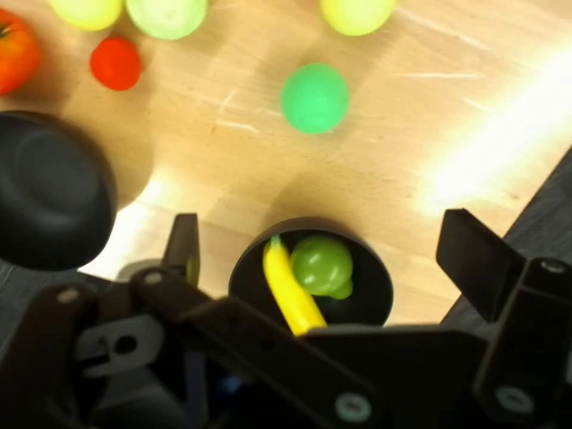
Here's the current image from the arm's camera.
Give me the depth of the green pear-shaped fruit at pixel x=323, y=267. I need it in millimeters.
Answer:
around 448 millimetres
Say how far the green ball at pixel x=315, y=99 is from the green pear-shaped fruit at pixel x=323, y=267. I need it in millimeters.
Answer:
around 168 millimetres
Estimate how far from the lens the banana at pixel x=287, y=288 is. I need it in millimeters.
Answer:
around 457 millimetres
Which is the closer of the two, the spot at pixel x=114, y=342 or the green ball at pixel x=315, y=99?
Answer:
the spot at pixel x=114, y=342
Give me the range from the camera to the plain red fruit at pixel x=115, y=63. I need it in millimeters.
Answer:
around 380 millimetres
